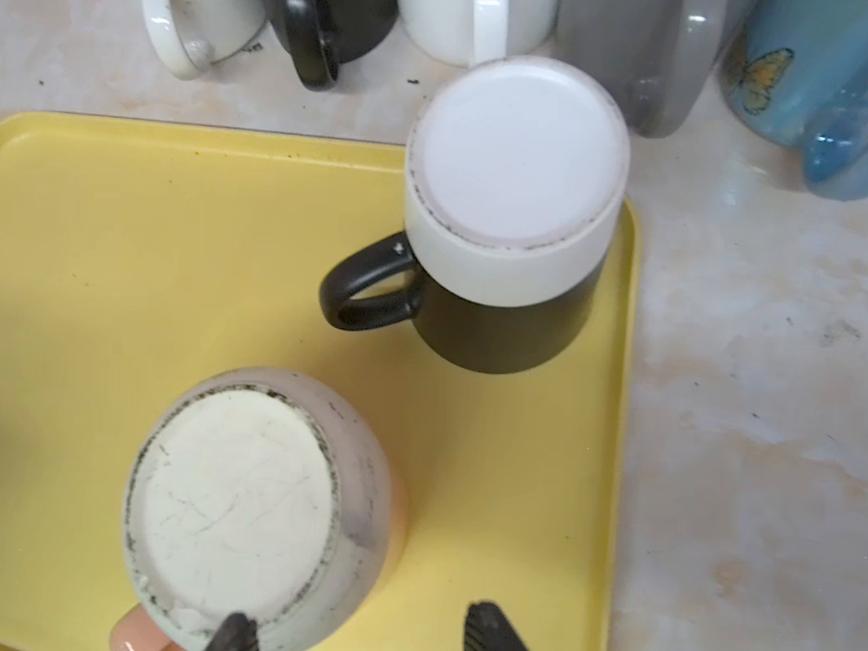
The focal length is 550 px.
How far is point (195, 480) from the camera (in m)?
0.169
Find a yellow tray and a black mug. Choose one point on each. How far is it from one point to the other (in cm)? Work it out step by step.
Yellow tray: pixel (139, 248), depth ≈ 30.8 cm
Black mug: pixel (520, 146), depth ≈ 17.1 cm
Difference across the image ≈ 17.4 cm
Depth difference = 30.8 - 17.1 = 13.7 cm
Total distance = √(difference across the image² + depth difference²) = √(17.4² + 13.7²) = 22.1 cm
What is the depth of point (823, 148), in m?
0.232
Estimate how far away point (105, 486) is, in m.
0.271
